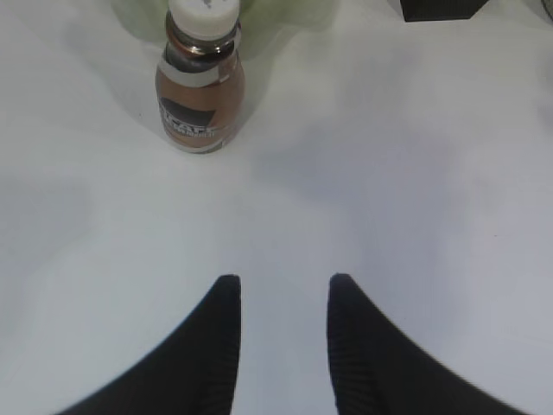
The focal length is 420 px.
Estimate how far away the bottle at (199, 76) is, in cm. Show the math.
True size ≈ 5.2 cm
Edge pixels: (156, 76), (244, 76)
Size in the image = 244 - 156 = 88 px
Depth = focal length · true size / size in the image = 420 · 5.2 / 88 = 24.8 cm
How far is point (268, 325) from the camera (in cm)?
32.7
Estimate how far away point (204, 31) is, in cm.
20.0
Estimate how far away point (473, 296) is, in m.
0.36
